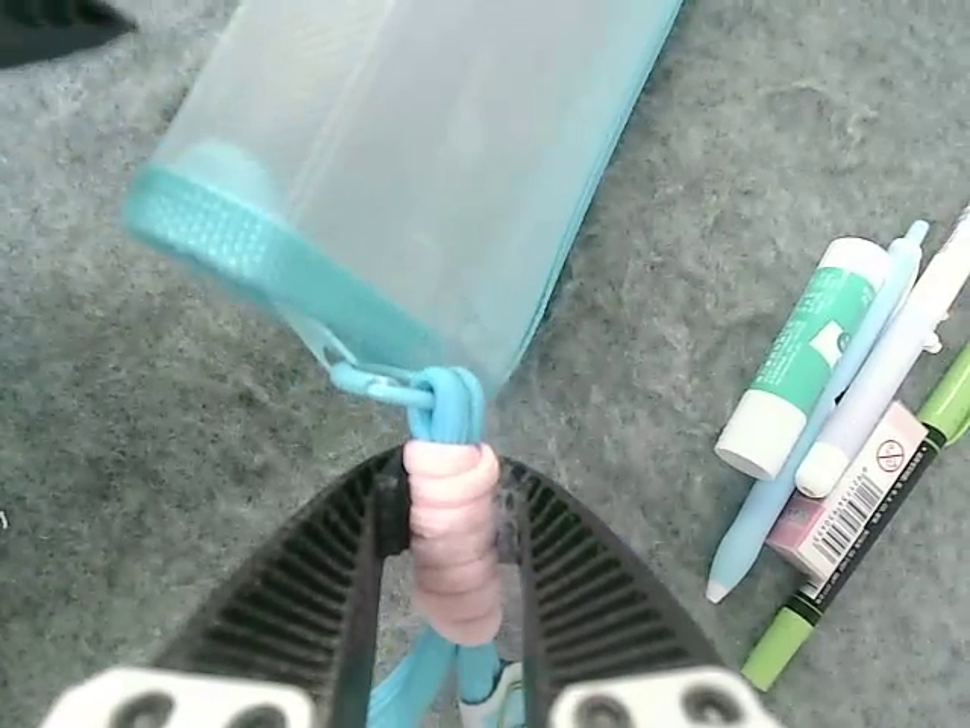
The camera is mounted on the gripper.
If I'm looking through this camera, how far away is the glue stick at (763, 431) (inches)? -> About 8.1 inches.
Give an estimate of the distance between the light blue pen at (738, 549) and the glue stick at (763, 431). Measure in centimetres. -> About 3.9 centimetres.
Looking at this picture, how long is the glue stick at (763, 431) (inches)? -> About 3.3 inches.
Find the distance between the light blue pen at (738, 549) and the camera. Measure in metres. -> About 0.214 metres.
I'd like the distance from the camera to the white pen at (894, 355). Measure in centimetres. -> About 21.8 centimetres.
